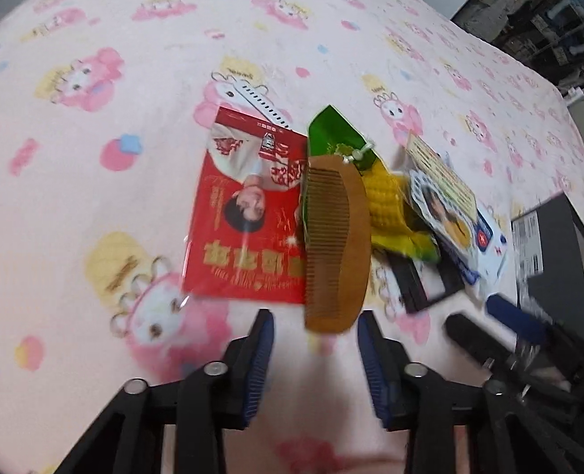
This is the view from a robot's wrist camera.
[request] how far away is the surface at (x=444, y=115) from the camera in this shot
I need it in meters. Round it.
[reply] 0.31 meters.
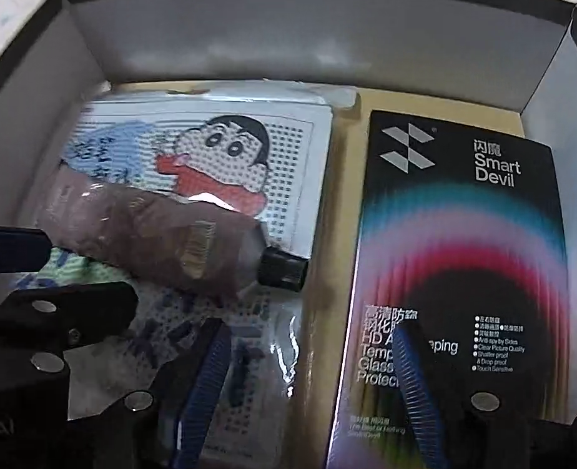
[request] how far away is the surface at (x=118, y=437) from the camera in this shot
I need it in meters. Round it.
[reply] 0.06 meters.
